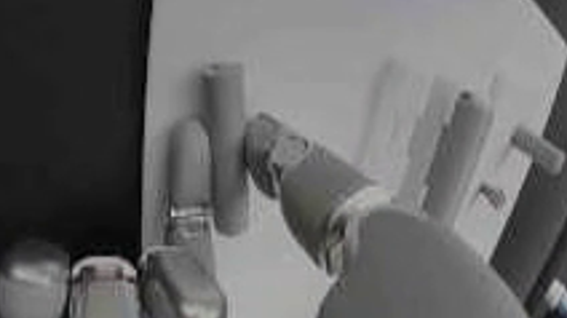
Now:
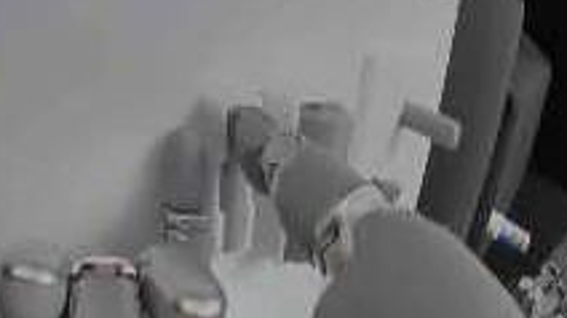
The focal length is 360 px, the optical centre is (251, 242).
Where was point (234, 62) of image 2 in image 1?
[414, 31]
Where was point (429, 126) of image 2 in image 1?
[535, 149]
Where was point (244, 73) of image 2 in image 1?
[419, 43]
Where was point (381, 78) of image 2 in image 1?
[504, 92]
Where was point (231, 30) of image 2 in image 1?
[417, 5]
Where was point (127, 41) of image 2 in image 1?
out of view
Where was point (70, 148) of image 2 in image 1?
[300, 41]
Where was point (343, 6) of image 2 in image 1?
[489, 20]
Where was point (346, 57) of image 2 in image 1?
[483, 63]
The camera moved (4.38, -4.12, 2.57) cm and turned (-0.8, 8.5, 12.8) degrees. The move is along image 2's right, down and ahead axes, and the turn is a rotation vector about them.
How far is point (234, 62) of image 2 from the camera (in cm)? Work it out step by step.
Same point in image 1: (414, 31)
Lens distortion: too large to triangulate
Depth ≈ 13.9 cm
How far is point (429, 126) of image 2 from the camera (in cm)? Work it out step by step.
Same point in image 1: (535, 149)
Lens distortion: too large to triangulate
Depth ≈ 22.5 cm
